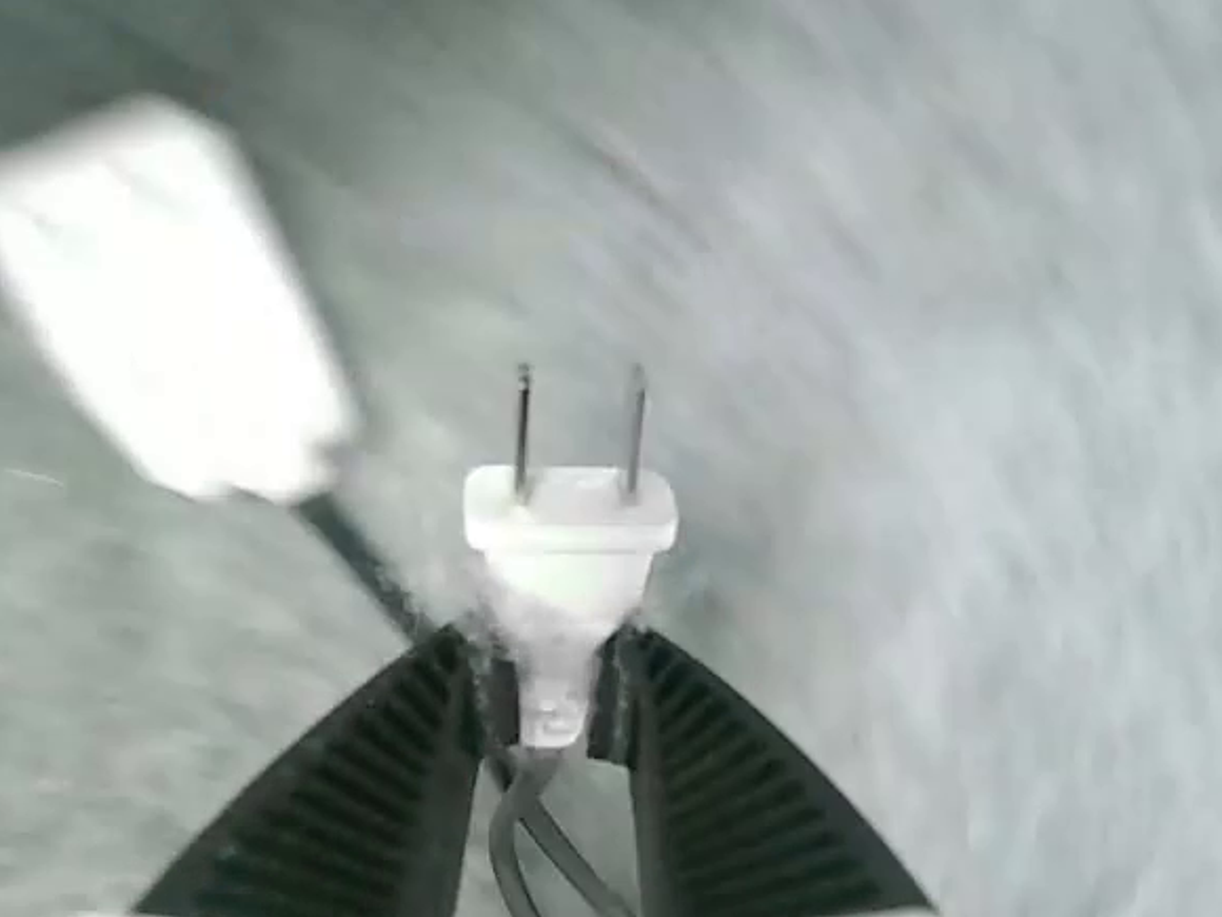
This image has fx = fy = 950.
<question>What depth does the camera see the blurred white outlet block @ <150, 300> at? Answer in cm.</question>
<answer>14.5</answer>
<question>Quick one: is the blurred white outlet block @ <150, 300> under 2 centimetres wide?</question>
<answer>No.</answer>
